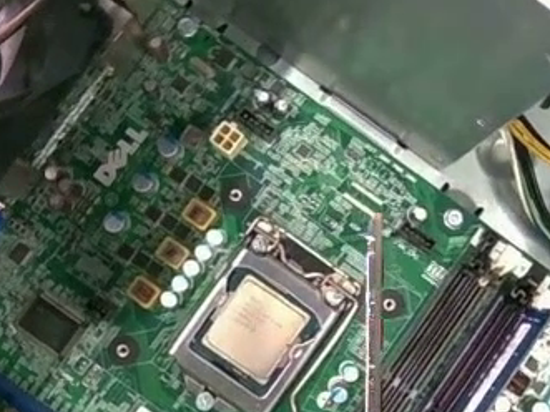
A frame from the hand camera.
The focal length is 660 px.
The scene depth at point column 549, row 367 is 25.5 cm.
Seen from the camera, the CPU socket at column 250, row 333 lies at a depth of 25.5 cm.
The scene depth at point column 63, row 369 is 26.2 cm.
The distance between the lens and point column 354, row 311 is 25.8 cm.
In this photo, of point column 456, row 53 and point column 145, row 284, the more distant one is point column 145, row 284.
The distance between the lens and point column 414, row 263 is 26.3 cm.
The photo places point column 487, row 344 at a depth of 25.0 cm.
